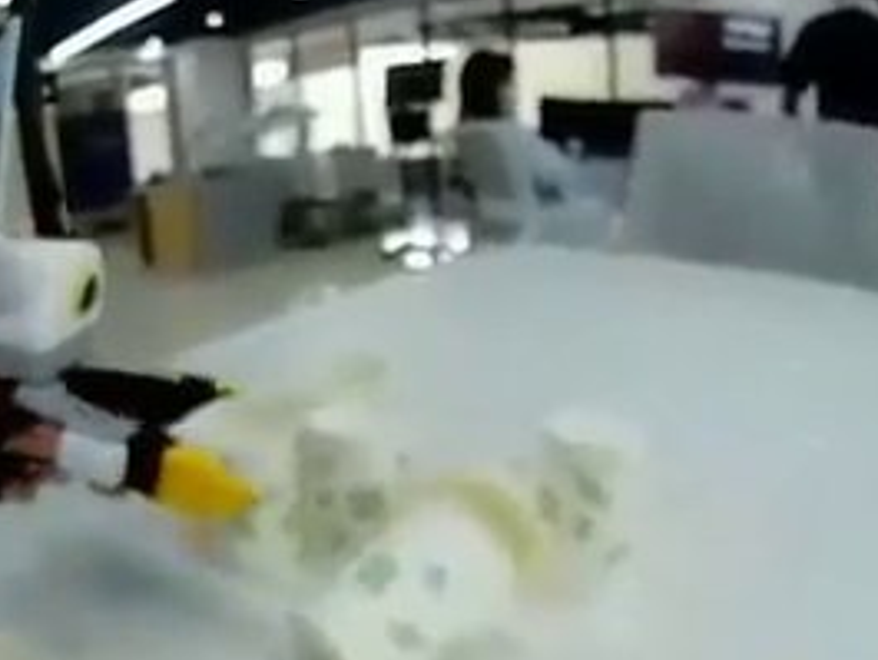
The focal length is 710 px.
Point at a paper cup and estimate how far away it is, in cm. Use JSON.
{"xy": [432, 582], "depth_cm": 27.8}
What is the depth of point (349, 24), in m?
5.131
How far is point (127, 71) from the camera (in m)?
4.909
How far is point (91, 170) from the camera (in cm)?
510.4
